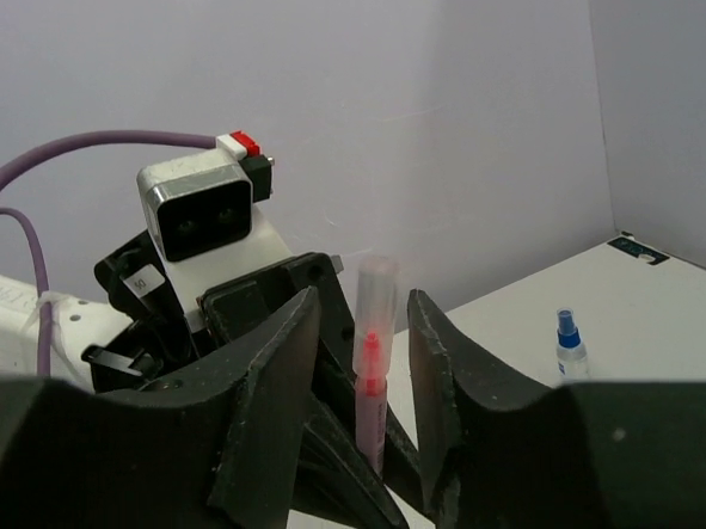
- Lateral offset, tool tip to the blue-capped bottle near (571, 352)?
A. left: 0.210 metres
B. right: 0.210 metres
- B.
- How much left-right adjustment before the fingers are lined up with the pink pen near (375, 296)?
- right: 0.004 metres
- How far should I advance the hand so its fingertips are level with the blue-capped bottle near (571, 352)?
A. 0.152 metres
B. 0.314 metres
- A.
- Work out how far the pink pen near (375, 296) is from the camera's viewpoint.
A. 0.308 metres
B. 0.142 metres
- B.
